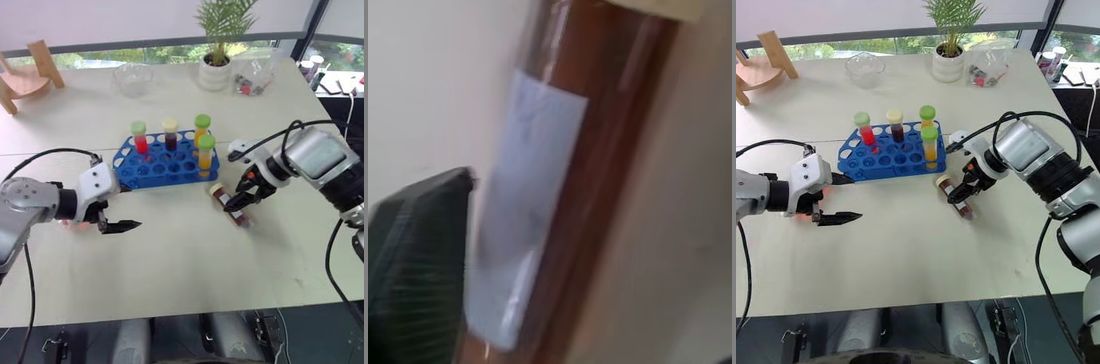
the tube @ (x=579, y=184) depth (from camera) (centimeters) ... 10
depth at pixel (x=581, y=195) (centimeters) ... 10
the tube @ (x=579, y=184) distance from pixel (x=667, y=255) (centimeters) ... 3
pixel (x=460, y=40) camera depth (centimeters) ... 13
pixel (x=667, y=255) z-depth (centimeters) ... 12
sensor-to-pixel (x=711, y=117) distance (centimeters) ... 11
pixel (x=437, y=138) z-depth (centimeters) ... 13
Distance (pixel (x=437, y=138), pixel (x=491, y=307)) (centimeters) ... 5
